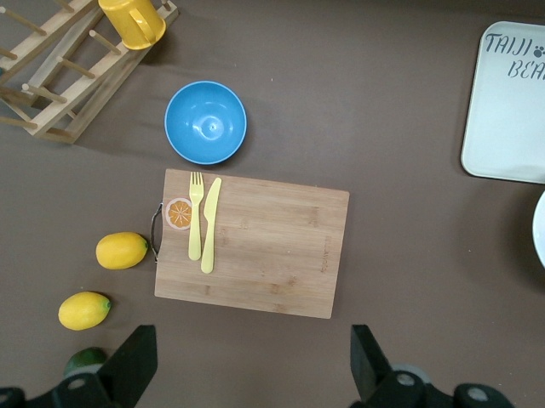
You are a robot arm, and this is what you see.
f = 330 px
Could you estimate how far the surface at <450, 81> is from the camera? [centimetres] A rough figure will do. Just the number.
58
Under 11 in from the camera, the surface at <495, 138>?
No
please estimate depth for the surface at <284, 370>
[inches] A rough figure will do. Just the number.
25
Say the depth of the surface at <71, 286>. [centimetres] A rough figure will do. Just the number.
62
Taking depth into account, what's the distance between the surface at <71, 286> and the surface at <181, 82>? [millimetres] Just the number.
434
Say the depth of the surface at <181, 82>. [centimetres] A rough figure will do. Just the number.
58
